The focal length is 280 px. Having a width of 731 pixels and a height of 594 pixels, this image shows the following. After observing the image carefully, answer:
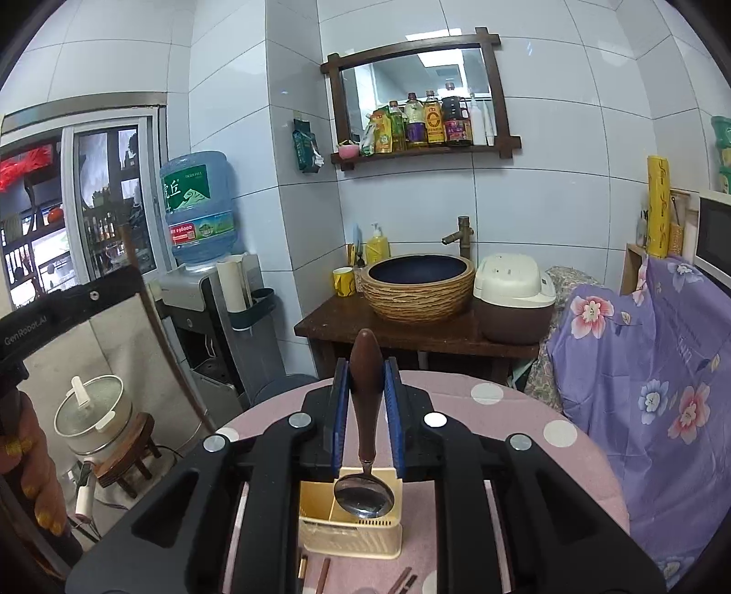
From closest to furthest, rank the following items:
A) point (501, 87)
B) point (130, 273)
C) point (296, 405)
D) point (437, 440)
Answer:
point (437, 440) → point (130, 273) → point (296, 405) → point (501, 87)

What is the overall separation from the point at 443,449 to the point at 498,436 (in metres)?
0.465

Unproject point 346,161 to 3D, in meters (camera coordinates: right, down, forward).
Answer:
(-0.083, -0.547, 1.058)

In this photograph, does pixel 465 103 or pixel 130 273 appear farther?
pixel 465 103

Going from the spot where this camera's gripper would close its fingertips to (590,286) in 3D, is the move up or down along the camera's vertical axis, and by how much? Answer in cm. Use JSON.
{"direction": "up", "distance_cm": 6.1}

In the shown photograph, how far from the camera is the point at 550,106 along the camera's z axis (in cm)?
71.8

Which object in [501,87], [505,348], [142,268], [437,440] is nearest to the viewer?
[437,440]

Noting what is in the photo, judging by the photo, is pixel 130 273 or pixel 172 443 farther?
pixel 172 443

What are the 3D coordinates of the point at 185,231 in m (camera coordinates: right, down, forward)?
(-0.596, -0.210, 0.774)

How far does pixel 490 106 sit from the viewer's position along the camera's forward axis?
823mm

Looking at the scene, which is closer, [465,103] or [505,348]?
[505,348]

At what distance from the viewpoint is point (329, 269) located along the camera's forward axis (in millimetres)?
1173

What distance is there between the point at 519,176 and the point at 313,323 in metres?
0.950

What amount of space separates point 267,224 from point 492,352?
2.719ft

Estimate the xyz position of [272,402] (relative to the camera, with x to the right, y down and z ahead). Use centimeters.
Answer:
(-21.5, 24.7, 58.6)

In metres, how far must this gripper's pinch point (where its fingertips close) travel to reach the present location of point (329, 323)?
0.842

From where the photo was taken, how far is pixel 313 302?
3.536 feet

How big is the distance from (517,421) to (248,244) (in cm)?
101.5

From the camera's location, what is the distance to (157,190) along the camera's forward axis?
2.823 feet

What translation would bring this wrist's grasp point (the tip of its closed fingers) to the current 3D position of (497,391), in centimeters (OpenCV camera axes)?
(27.9, 16.9, 40.0)

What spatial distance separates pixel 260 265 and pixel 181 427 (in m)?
0.824

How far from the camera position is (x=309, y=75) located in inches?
35.86

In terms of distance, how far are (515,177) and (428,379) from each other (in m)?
0.827

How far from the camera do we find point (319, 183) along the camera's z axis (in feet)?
3.478

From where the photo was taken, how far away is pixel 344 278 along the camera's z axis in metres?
1.150

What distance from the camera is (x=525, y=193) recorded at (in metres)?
0.907

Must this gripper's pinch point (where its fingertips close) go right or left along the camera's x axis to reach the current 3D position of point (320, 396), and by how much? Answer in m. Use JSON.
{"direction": "left", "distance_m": 0.017}
